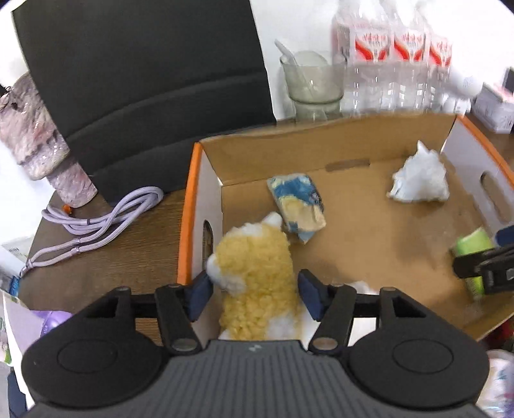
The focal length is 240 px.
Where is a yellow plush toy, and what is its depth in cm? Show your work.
Location: (250, 264)
Edges: (221, 288), (293, 273)
Apparent span = sqrt((293 - 221)^2 + (288 - 273)^2) = 74 px
Actual span: about 4.3 cm
Distance = focal length * actual span / apparent span = 240 * 4.3 / 74 = 13.9 cm
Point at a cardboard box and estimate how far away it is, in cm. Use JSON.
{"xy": [381, 241], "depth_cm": 20.9}
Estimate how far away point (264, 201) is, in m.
0.261
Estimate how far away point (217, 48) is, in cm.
17.6
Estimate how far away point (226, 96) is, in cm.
21.6
